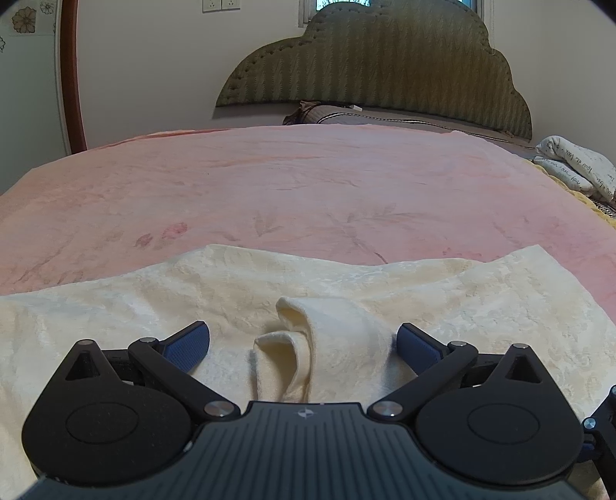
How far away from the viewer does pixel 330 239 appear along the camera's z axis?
0.237 metres

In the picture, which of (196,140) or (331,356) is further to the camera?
(196,140)

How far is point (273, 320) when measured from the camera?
14.7cm

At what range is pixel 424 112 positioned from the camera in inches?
52.71

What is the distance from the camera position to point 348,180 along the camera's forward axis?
34.2 centimetres

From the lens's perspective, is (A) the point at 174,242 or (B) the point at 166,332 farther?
(A) the point at 174,242

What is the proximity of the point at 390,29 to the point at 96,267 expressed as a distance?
1538 millimetres

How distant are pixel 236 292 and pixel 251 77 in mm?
1297

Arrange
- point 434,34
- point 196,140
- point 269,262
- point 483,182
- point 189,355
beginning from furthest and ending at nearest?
point 434,34 > point 196,140 > point 483,182 > point 269,262 > point 189,355

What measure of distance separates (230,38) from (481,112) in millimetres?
1487

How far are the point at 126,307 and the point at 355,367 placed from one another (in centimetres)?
13.0

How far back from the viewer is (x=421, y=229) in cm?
25.4

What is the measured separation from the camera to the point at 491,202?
1.073ft

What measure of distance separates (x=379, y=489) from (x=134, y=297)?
0.162m

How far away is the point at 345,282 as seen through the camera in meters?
0.168

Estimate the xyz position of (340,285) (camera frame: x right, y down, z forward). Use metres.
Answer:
(0.020, 0.015, 0.165)

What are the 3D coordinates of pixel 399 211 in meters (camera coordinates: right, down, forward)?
(0.096, -0.049, 0.281)

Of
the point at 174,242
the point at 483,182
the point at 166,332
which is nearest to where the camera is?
the point at 166,332

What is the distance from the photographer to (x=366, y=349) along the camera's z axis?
0.117 meters

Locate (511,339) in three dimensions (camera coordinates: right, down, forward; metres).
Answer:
(0.133, 0.052, 0.145)

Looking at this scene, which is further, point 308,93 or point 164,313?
point 308,93

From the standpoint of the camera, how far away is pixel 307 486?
4.1 centimetres

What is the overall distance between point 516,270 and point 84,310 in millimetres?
323
